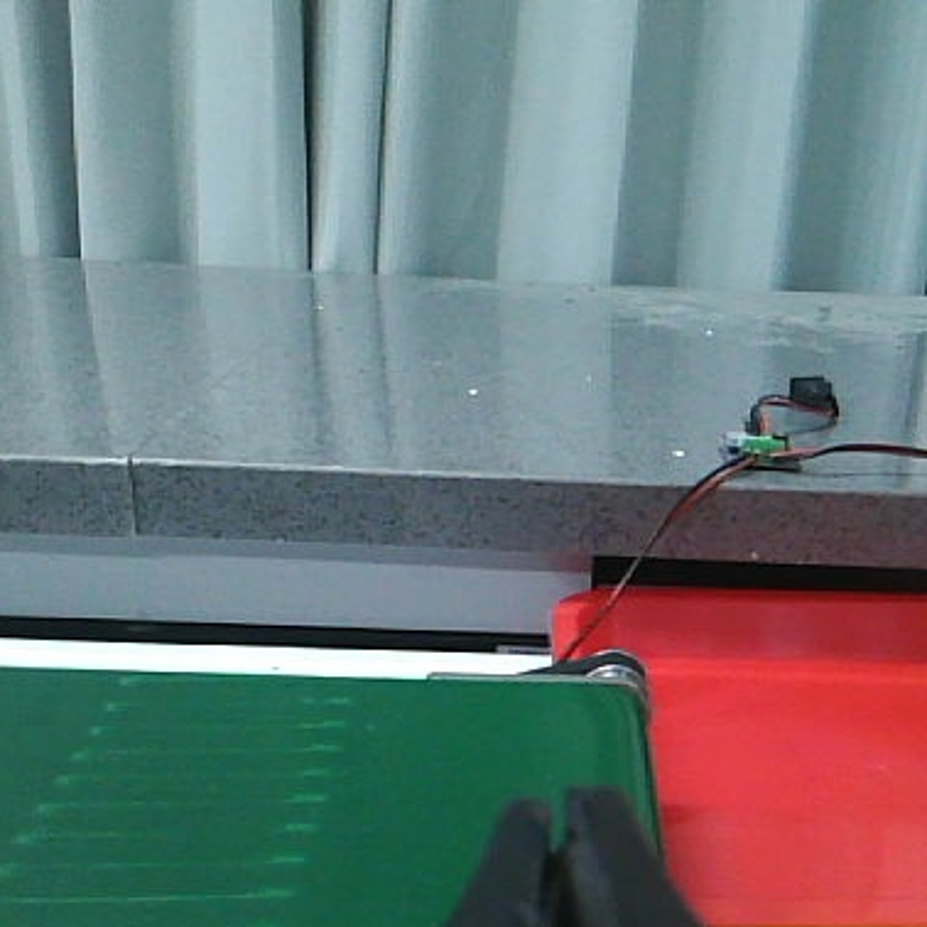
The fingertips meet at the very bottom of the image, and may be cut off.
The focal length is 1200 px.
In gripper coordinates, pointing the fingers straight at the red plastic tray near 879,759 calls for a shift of 13.5 cm to the right and 19.2 cm down.
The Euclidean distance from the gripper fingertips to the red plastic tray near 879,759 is 43.2 cm.
